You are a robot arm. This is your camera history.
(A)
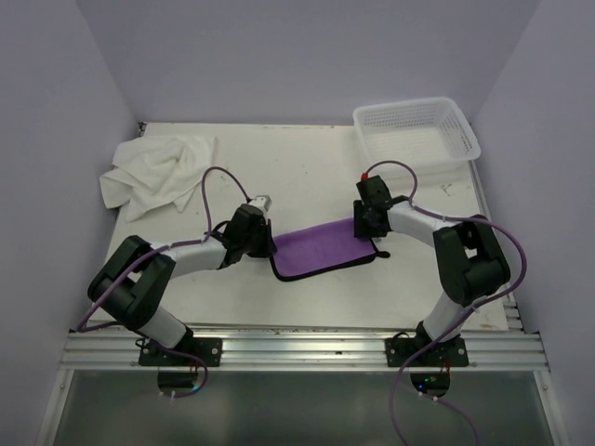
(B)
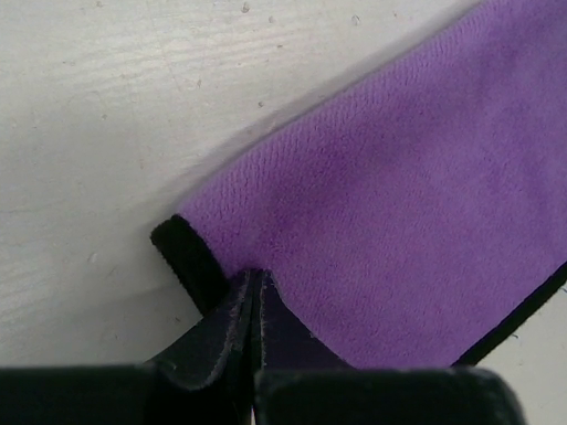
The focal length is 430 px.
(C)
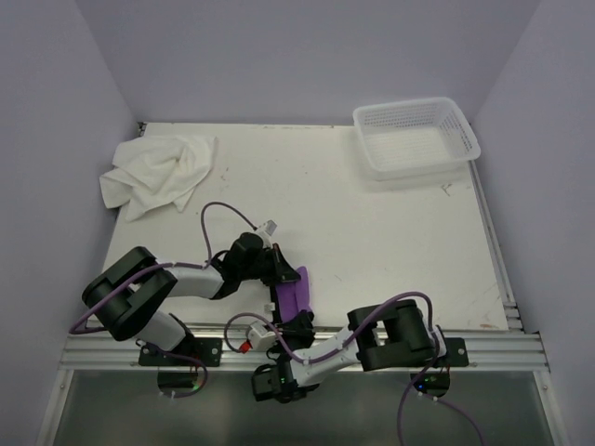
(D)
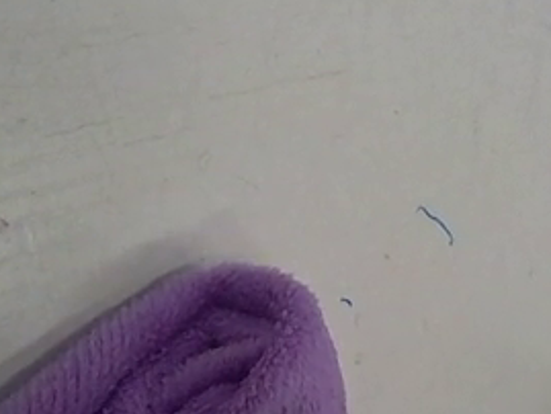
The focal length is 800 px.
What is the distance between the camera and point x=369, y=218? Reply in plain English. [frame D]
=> Roughly 20 cm.
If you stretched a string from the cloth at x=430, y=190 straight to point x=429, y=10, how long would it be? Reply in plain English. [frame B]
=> About 7 cm.
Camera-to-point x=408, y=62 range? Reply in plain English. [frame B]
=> I'd say 17 cm.
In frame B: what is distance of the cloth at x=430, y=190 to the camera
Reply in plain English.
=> Around 19 cm.
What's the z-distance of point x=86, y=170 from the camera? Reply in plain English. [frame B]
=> It's 13 cm away.
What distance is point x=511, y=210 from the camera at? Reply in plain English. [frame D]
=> 26 cm or so.
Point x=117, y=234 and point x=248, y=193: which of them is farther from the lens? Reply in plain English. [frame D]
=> Point x=248, y=193 is the farther one.
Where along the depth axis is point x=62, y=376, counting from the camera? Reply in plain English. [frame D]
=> 13 cm.
